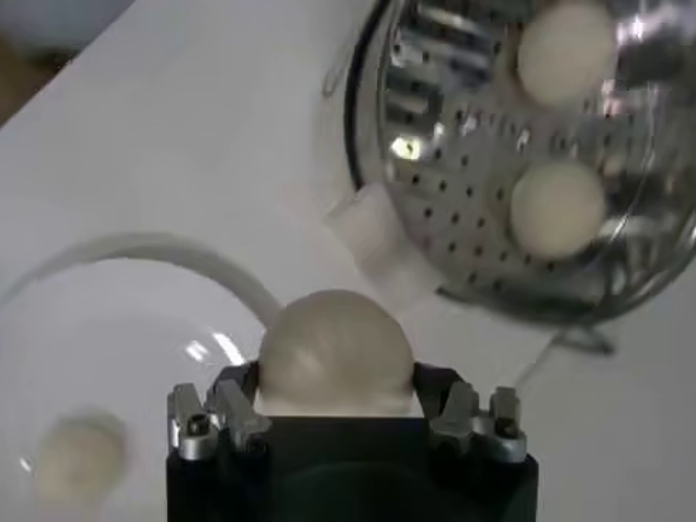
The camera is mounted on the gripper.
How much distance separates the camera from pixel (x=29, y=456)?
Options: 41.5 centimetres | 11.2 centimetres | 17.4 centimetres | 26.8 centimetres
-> 41.5 centimetres
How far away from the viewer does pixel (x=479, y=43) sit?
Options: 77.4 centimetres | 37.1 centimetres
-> 37.1 centimetres
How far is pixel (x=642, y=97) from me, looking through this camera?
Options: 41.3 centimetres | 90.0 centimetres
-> 41.3 centimetres
